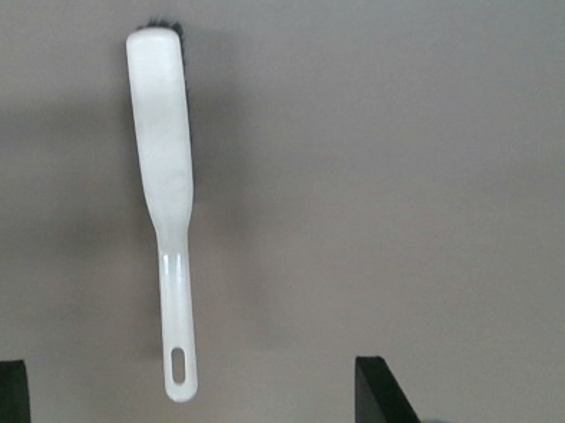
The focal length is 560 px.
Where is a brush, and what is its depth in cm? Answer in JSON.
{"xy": [164, 178], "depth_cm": 40.6}
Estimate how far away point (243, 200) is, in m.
0.466
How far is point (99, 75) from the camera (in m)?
0.436
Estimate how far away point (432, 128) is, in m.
0.446
